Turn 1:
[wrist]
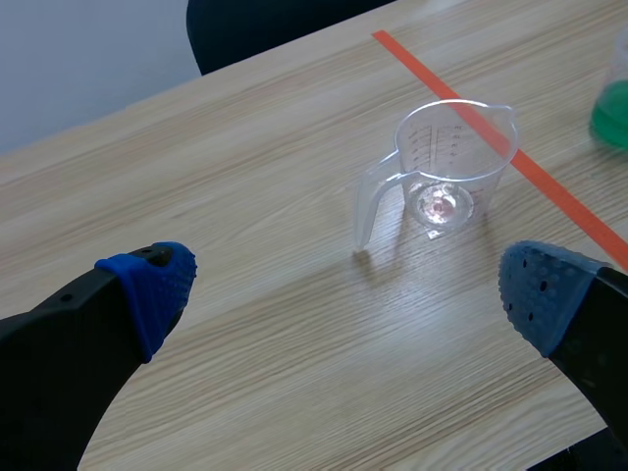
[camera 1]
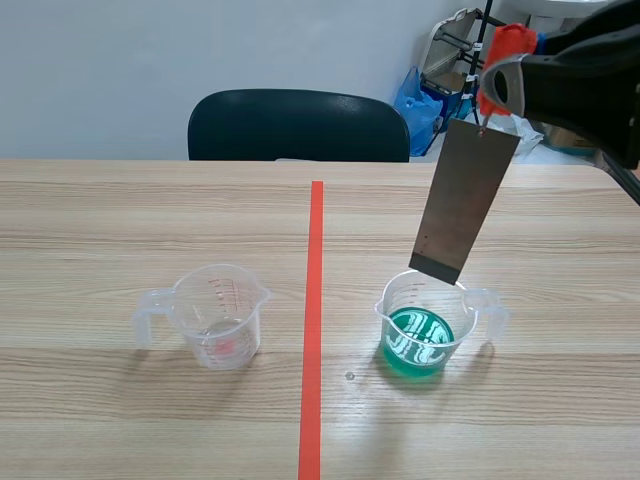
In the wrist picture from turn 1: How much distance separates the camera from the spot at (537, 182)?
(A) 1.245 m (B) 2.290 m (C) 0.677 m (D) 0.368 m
(D)

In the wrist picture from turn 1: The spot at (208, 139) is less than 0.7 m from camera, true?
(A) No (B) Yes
(B)

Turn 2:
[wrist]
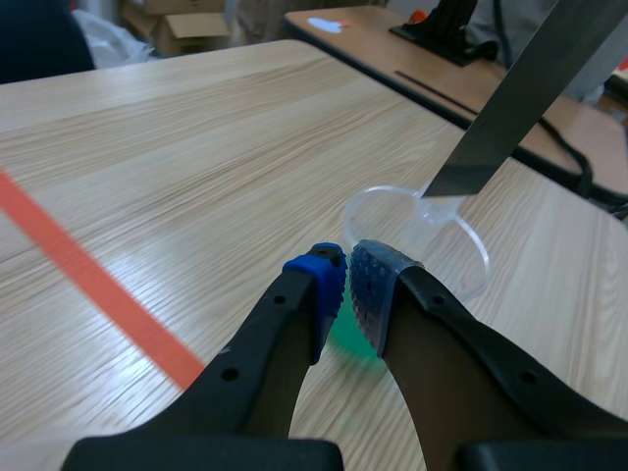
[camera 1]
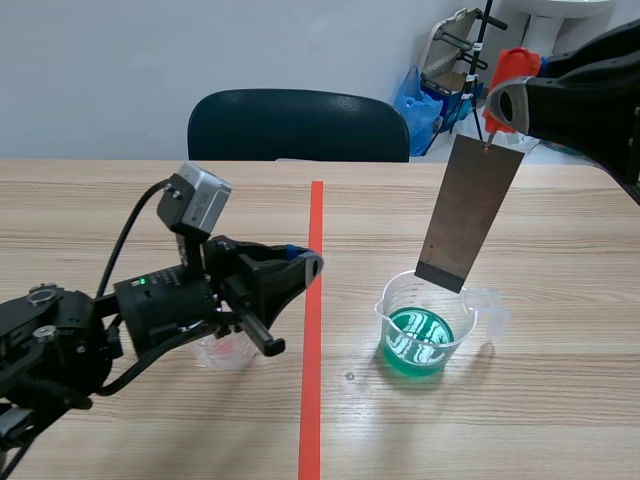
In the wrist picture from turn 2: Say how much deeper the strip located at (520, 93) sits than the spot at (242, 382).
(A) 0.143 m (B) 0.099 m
(B)

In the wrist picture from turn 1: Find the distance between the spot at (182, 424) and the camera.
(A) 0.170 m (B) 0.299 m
(B)

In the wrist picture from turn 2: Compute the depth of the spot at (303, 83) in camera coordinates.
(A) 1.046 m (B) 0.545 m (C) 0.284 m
(B)

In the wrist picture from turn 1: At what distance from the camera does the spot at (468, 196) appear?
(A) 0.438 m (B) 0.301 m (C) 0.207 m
(B)

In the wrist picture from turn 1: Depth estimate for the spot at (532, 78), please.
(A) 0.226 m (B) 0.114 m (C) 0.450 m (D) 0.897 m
(C)

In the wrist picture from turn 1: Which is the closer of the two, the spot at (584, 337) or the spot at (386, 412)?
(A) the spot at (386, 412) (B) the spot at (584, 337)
(B)

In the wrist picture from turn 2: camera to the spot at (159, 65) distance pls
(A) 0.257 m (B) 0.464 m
(B)

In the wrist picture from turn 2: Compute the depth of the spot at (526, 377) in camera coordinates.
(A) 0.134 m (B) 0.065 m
(B)

